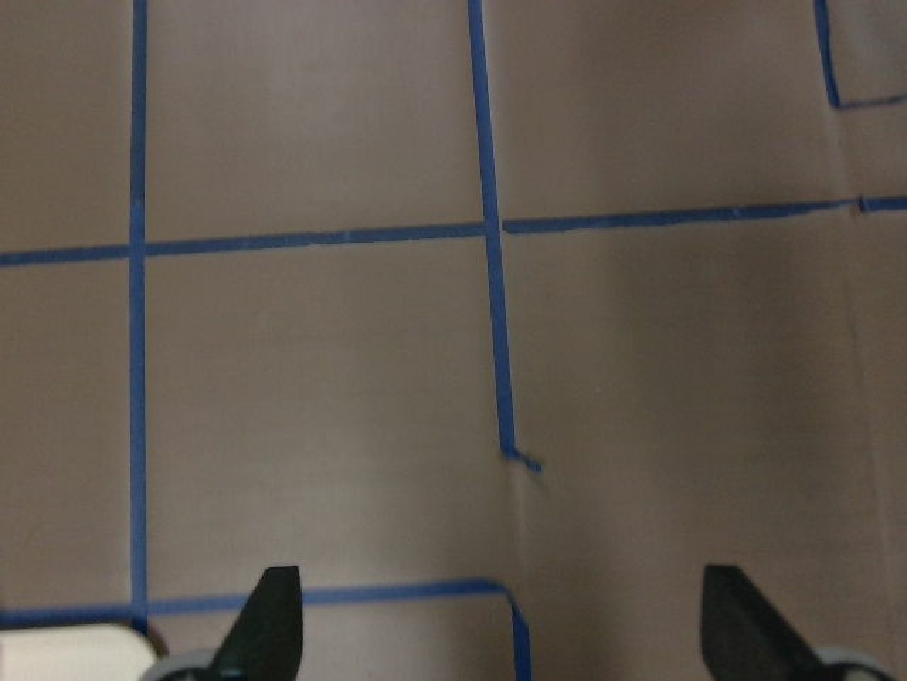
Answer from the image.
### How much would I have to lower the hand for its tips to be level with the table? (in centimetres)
26.8 cm

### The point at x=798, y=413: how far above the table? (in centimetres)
0.0 cm

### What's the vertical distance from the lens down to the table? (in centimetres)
43.4 cm

